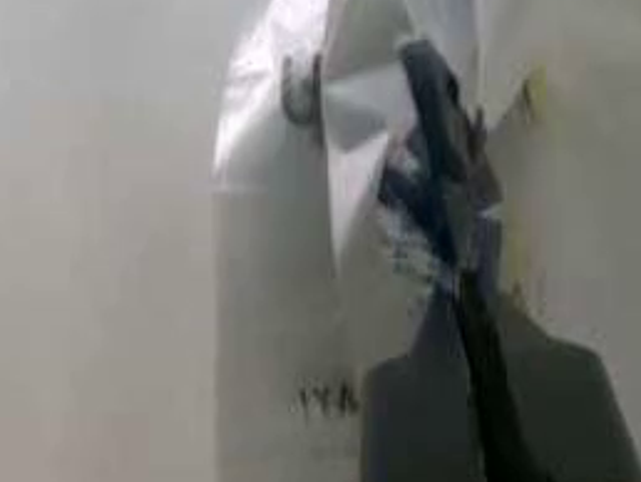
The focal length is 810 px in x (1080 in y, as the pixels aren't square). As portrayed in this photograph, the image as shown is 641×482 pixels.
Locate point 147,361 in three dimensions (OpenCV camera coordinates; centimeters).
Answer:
(-13.5, 7.2, 64.2)

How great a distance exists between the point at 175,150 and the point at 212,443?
17.0cm

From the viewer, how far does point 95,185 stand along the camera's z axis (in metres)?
0.639

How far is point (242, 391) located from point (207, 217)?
5.35 inches

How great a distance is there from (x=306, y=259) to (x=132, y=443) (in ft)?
0.831

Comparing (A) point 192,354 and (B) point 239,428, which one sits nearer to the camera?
(B) point 239,428

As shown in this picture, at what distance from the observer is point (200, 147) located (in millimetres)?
596

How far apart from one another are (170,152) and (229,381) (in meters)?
0.166

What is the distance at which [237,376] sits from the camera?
0.499 metres

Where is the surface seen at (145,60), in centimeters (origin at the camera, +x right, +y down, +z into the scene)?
(-12.6, -9.7, 60.6)

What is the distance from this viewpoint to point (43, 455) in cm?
70.2

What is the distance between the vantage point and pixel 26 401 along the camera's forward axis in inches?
27.60

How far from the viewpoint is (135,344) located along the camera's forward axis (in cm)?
64.5

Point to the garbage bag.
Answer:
[587,142]

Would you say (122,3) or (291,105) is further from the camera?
(122,3)

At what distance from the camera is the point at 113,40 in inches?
24.25

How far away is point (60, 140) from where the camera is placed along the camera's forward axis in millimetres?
648
